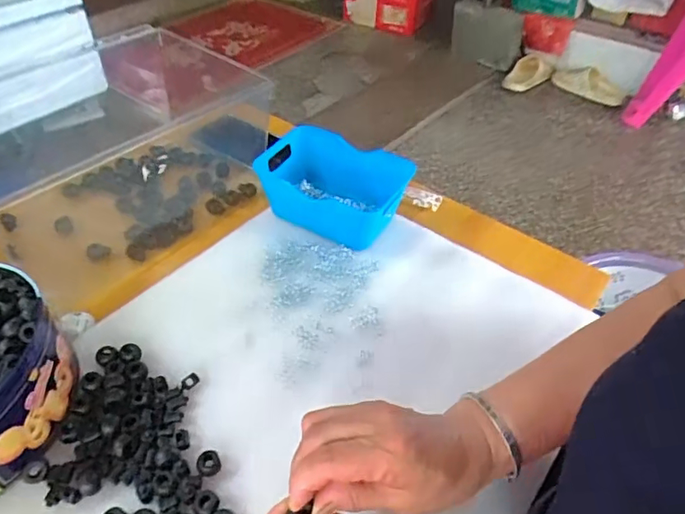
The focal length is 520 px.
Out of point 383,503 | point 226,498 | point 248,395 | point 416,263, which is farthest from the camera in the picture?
point 416,263

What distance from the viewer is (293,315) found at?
1.582 feet

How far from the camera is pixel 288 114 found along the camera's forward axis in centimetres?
156.0

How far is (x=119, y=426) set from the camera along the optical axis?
393mm

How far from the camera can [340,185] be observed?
0.600 m

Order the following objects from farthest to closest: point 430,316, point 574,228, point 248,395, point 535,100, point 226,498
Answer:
point 535,100, point 574,228, point 430,316, point 248,395, point 226,498

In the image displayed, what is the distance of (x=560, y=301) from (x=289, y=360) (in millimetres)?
269

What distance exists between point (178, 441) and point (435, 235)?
33.9cm

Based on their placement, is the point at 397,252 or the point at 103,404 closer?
the point at 103,404

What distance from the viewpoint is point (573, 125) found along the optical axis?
68.29 inches

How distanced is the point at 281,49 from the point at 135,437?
1.452 metres

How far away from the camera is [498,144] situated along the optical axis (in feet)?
5.118

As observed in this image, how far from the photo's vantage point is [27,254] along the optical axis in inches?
20.19

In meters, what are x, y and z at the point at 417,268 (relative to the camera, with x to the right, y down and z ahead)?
(0.077, 0.012, 0.543)

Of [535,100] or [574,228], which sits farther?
[535,100]

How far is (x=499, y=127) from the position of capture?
5.310ft

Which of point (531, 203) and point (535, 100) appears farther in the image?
point (535, 100)

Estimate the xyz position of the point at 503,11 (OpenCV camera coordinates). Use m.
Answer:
(0.532, -0.812, 1.730)

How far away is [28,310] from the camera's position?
406 mm

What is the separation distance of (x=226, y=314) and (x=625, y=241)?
47.80 inches

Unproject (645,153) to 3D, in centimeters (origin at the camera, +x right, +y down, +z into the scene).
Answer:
(95.6, -32.5, 164.9)

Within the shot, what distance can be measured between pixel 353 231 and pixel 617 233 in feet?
3.456

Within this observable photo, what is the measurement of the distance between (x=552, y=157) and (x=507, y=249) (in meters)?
1.116
